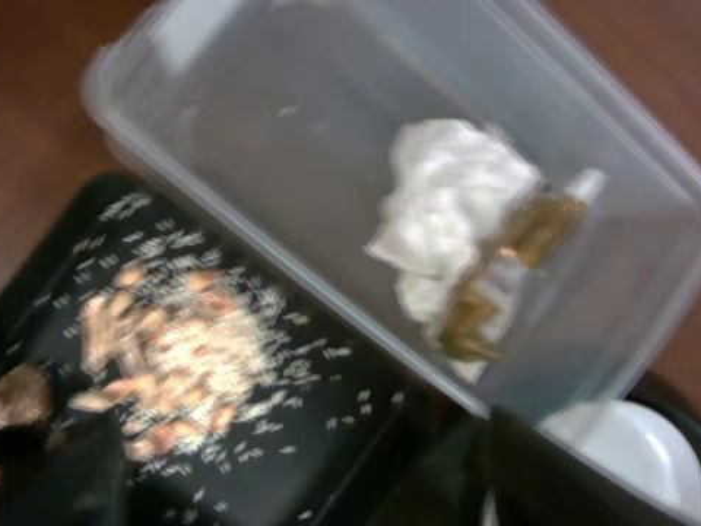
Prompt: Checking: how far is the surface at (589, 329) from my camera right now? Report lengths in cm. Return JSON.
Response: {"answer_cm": 31.8}

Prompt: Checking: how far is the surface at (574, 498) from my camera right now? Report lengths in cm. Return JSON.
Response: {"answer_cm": 6.6}

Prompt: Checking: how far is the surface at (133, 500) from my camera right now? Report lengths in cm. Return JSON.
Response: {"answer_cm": 31.2}

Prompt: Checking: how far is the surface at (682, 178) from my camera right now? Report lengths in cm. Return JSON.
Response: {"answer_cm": 28.9}

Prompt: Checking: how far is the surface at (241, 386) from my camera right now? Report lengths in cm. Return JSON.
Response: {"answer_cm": 32.4}

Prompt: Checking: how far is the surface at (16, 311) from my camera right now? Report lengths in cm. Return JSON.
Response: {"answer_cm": 27.9}

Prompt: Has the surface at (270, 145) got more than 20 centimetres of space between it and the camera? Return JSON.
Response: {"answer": true}

